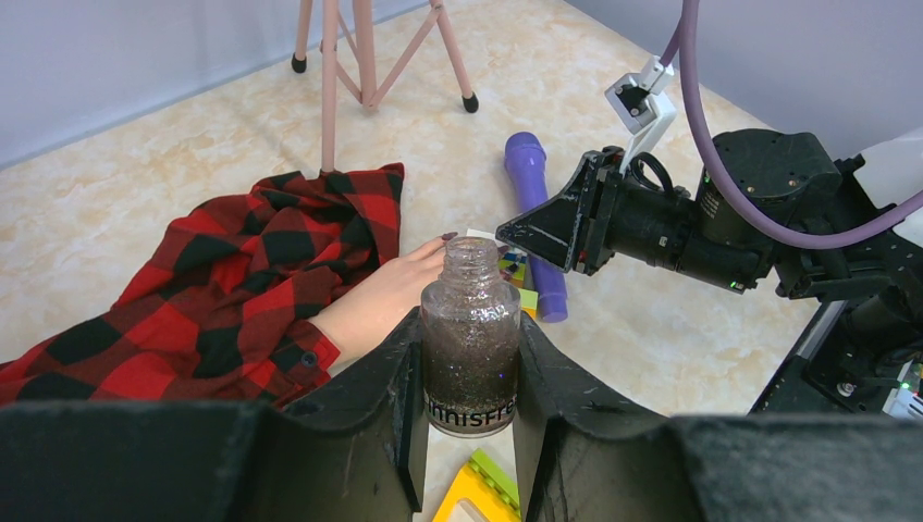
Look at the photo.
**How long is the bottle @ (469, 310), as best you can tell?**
Judging from the image, the bottle @ (469, 310) is about 4.8 cm long.

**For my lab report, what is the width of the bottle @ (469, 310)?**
From the image, the width of the bottle @ (469, 310) is estimated at 2.2 cm.

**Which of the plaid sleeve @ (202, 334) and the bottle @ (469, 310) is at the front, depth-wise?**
In the depth comparison of the plaid sleeve @ (202, 334) and the bottle @ (469, 310), the closer one is the bottle.

